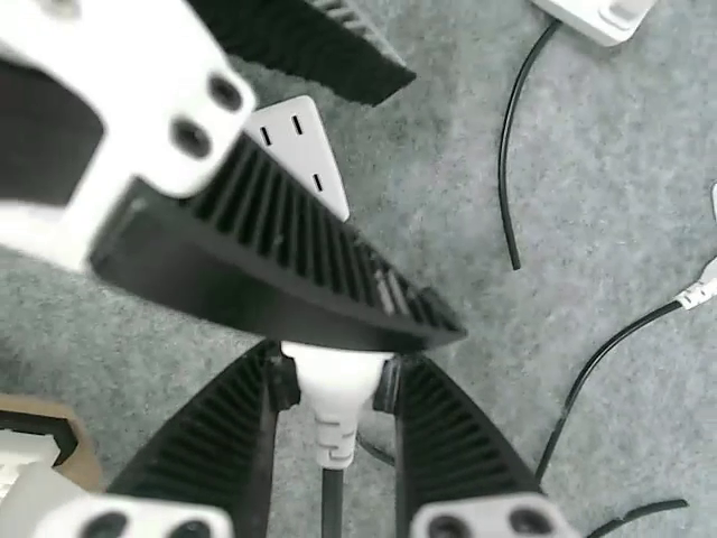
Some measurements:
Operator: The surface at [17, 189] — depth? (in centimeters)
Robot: about 7.0 centimeters
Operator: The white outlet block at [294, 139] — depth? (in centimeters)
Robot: about 18.4 centimeters
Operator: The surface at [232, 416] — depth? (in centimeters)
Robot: about 9.4 centimeters
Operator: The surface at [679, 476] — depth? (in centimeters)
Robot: about 30.4 centimeters
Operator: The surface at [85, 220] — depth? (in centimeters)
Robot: about 7.2 centimeters
